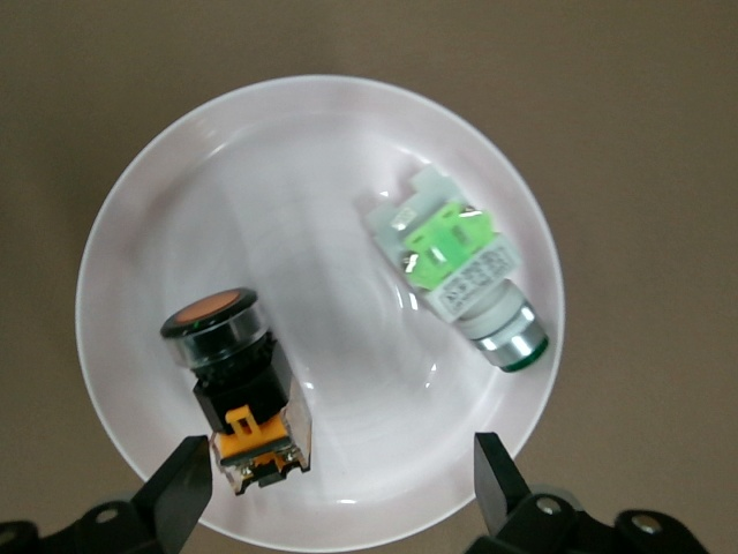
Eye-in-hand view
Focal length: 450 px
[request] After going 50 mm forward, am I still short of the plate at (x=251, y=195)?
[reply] no
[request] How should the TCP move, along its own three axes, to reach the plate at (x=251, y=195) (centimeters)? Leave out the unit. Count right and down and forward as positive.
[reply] [-3.6, -9.1, 2.4]
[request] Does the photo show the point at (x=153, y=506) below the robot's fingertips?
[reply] yes
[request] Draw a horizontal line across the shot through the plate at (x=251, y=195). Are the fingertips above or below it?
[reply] below
